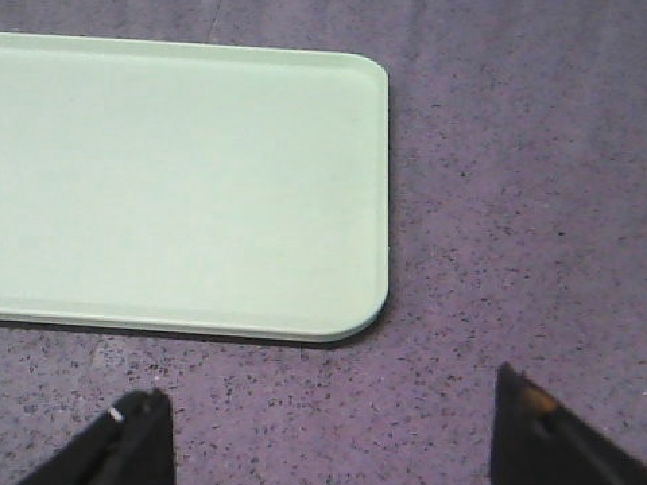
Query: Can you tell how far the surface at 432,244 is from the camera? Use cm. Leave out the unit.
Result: 36.0
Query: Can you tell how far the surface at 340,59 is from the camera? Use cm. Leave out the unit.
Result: 48.2
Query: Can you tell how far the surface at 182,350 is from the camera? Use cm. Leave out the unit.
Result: 30.6
